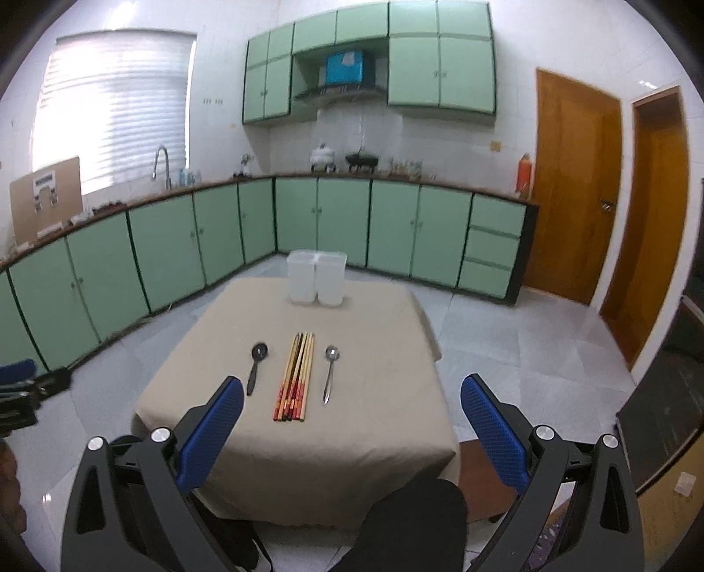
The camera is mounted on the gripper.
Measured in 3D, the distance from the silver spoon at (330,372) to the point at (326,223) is 1.87 m.
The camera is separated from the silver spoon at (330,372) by 0.50 m.
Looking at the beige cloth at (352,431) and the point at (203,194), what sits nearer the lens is the beige cloth at (352,431).
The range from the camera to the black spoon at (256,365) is 0.49 m.
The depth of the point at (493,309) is 1.76 m.
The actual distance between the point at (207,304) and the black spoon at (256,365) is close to 1.46 m.
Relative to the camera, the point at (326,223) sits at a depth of 2.19 m.
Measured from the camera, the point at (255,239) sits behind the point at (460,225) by 0.52 m.
